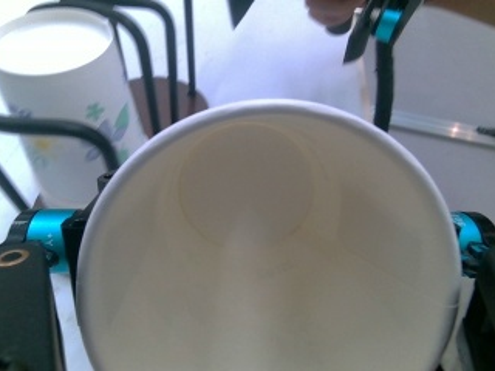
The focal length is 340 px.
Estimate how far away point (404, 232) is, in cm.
7.7
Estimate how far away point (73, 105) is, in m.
0.145
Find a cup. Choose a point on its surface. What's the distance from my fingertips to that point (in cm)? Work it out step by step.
Where the fingertips would meet: at (244, 204), depth ≈ 11.2 cm
Cup: at (269, 257), depth ≈ 11.8 cm
Ahead = object depth − fingertip depth = 11.8 − 11.2 = 0.6 cm
Right of the fingertips ≈ 1.0 cm
Down from the fingertips ≈ 1.9 cm
Straight-line distance = √(ahead² + right² + down²) = √(0.6² + 1.0² + 1.9²) = 2.2 cm
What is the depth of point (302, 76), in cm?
36.1
